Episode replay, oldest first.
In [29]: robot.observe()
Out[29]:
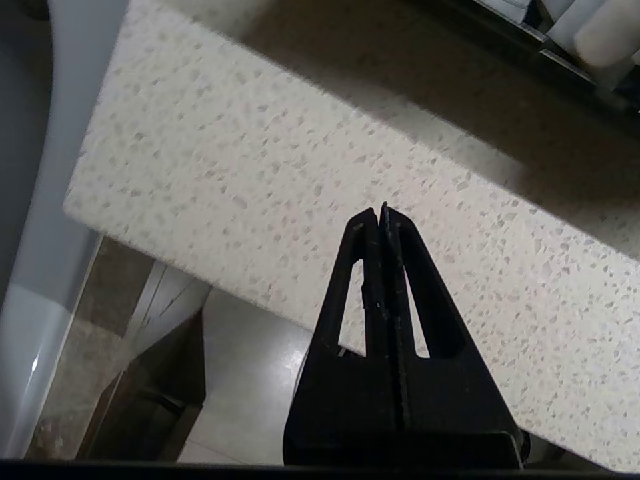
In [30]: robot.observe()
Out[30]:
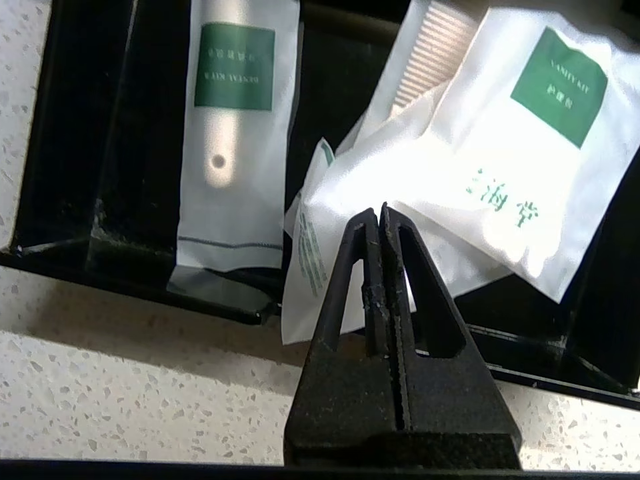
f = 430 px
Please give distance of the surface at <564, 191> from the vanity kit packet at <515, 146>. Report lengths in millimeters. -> 24 mm
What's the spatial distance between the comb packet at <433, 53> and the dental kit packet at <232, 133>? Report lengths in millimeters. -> 75 mm
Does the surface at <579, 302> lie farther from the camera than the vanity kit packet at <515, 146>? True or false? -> true
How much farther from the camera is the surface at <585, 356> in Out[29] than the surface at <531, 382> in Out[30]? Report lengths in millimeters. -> 85 mm
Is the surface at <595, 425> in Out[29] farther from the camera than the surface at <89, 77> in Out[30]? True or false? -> true
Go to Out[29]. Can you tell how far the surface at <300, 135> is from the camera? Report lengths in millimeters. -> 192 mm
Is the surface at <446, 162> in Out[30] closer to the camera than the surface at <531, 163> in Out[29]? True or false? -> true
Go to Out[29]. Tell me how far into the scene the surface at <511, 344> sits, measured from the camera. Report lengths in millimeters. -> 217 mm
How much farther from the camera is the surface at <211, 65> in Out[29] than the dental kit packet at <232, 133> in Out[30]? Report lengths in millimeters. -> 30 mm
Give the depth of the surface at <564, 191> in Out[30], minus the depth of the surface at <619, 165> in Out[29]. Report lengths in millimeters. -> -43 mm
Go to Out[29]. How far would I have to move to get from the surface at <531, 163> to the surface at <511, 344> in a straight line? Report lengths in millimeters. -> 93 mm
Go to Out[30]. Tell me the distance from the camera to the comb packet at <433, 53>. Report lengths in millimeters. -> 147 mm
